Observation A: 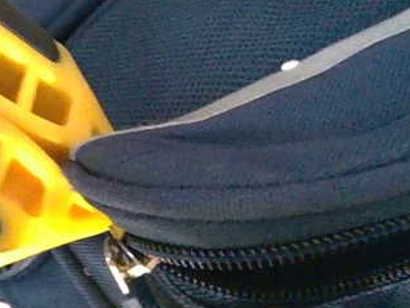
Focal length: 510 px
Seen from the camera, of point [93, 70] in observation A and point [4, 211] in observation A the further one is point [93, 70] in observation A.
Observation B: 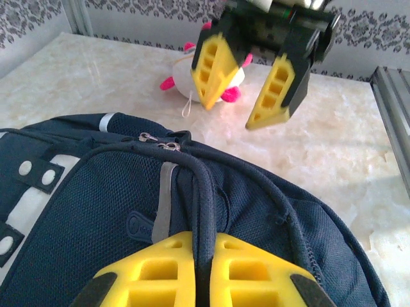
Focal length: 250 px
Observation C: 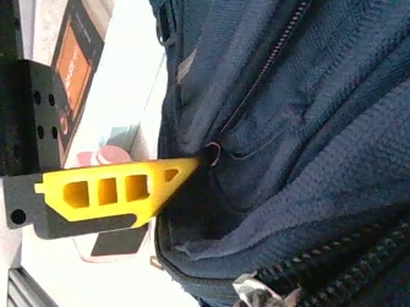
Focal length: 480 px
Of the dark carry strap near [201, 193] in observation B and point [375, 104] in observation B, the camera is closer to the dark carry strap near [201, 193] in observation B.
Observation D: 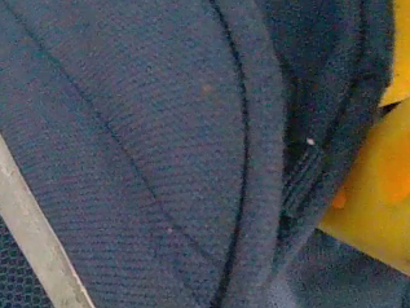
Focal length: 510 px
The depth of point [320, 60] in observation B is 212 millimetres.
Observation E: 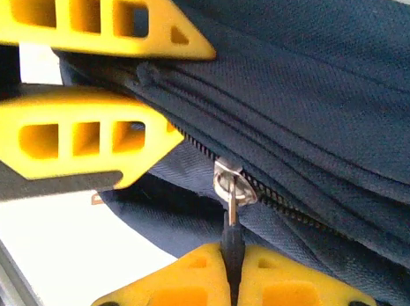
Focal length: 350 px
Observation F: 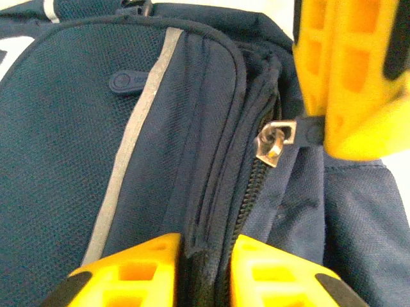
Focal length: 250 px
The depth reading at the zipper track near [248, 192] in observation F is 80 millimetres.
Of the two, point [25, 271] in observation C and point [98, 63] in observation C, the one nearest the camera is point [98, 63] in observation C.
